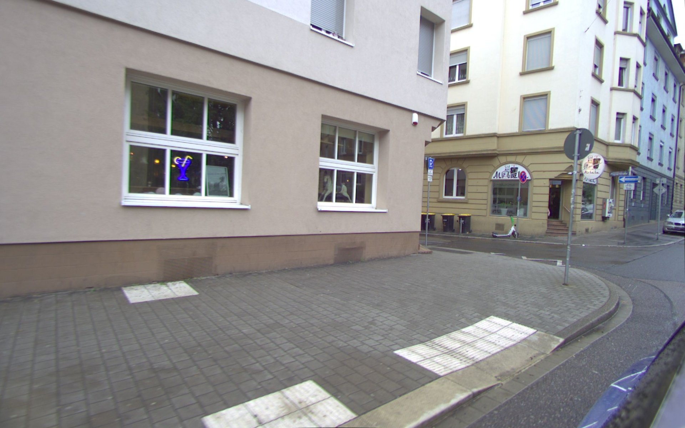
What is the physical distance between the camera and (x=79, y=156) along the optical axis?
5091mm

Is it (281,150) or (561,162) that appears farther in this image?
(561,162)

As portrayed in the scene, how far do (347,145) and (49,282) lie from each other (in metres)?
6.37

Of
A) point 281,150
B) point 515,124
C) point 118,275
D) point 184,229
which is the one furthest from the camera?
point 515,124

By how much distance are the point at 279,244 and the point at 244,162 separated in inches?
67.5

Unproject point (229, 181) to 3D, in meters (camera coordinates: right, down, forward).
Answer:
(-2.14, -0.54, 6.99)

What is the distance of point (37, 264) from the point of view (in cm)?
486

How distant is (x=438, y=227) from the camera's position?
2236 centimetres

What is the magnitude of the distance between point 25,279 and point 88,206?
118 centimetres

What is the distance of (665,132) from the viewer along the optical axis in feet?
98.8

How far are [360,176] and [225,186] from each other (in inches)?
158

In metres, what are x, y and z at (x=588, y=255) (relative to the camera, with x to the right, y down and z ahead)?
(8.40, 1.47, 11.89)

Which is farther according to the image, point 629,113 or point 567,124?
point 629,113

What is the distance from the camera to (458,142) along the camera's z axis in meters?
21.1

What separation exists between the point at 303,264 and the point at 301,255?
21cm

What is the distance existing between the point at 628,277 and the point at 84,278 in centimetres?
1084

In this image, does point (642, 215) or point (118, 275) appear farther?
point (642, 215)

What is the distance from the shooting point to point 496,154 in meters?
20.0

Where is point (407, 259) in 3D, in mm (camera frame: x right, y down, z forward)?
(1755, 1196, 8886)

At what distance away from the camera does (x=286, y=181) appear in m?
7.24

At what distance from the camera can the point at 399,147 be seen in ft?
30.5

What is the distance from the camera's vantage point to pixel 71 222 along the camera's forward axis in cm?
507

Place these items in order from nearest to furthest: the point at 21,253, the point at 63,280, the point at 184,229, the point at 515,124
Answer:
the point at 21,253 < the point at 63,280 < the point at 184,229 < the point at 515,124
